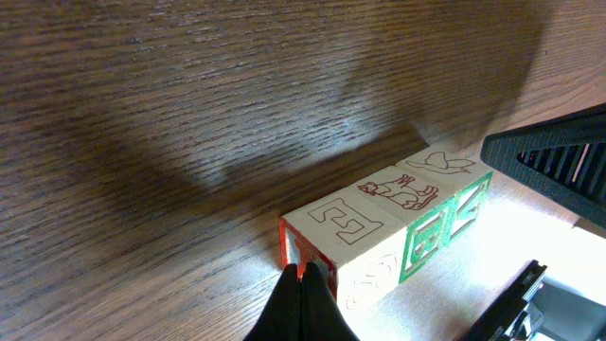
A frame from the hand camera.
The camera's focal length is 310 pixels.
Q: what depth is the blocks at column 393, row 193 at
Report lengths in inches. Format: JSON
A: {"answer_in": 4.6}
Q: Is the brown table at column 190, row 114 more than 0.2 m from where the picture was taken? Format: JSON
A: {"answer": false}
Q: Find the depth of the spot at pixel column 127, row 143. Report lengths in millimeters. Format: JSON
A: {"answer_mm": 68}
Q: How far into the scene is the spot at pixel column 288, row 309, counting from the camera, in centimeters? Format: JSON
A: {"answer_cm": 6.6}
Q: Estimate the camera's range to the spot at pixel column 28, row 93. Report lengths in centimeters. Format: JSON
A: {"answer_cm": 5.5}
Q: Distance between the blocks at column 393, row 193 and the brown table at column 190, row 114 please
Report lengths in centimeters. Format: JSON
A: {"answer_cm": 7.7}
